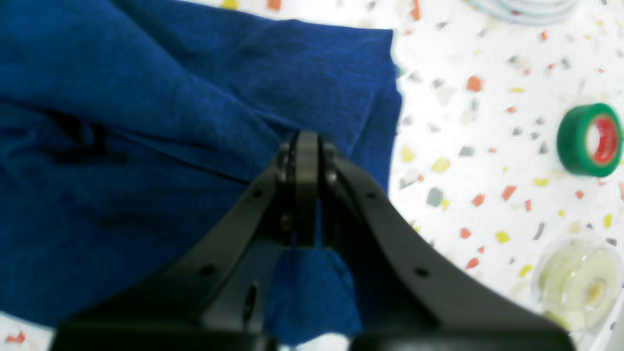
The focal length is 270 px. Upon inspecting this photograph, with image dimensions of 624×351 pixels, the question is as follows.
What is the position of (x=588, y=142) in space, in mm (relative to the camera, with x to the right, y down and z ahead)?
(200, -24, 191)

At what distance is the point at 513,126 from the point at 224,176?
0.198 m

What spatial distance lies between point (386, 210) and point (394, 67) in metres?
0.125

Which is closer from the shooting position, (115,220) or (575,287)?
(115,220)

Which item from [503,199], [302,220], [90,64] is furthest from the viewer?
[503,199]

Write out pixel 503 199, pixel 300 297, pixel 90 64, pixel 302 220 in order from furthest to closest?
1. pixel 503 199
2. pixel 300 297
3. pixel 90 64
4. pixel 302 220

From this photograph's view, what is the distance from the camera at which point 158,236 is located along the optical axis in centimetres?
13.5

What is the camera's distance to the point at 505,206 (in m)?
0.193

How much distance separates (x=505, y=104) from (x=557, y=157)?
60 millimetres

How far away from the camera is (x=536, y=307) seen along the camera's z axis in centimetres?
20.6

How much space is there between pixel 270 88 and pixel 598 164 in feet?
0.767

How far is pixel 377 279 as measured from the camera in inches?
2.63

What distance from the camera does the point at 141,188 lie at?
0.432 ft

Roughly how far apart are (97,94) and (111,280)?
0.090 m

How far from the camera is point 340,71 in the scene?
5.77 inches

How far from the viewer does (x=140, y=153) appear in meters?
0.132

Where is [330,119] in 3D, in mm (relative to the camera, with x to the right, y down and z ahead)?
(10, -31, 144)

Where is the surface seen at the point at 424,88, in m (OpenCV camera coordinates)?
(0.074, -0.058, 0.176)

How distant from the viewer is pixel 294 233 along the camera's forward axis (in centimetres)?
9.9

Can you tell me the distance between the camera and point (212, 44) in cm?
13.9

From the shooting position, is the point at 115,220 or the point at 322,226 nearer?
the point at 322,226

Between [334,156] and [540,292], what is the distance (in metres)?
0.220
